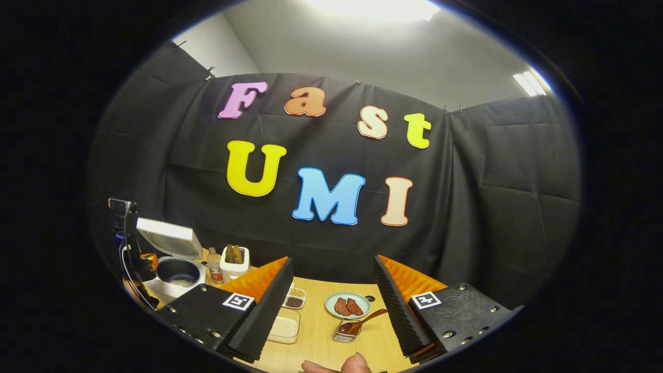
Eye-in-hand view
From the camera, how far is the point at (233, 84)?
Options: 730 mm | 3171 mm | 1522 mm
730 mm
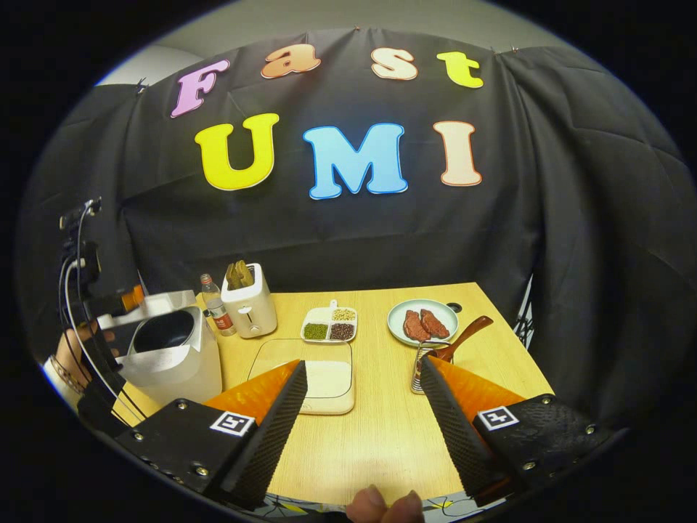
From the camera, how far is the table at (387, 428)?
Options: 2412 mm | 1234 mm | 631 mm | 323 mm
323 mm
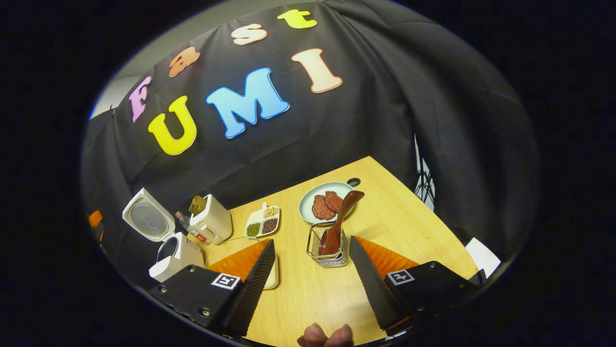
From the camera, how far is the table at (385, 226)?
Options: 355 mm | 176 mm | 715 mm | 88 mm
355 mm
